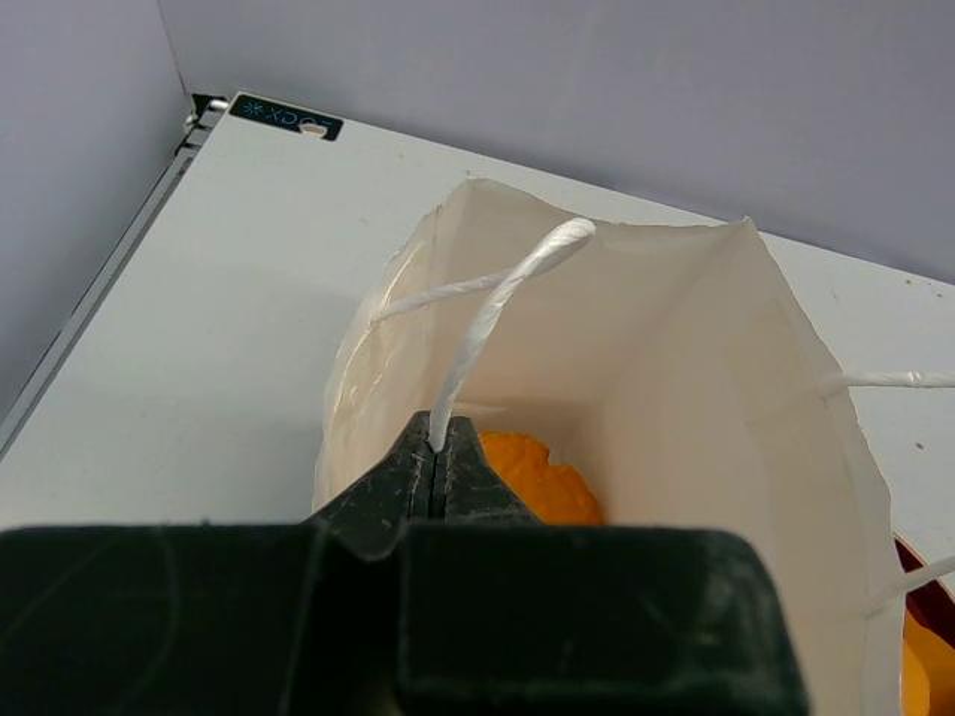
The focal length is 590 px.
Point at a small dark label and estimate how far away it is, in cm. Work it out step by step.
Pixel: (260, 111)
Opposite edges: (233, 103), (339, 130)
Size in the image = sqrt((339 - 233)**2 + (130 - 103)**2) = 109 px
Actual size ~ 11.1 cm
Distance from the camera = focal length * actual size / size in the image = 590 * 11.1 / 109 = 60.1 cm
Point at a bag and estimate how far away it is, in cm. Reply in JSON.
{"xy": [664, 358], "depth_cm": 29.9}
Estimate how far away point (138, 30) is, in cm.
51.3
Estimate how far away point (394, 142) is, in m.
0.60
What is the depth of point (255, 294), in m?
0.49
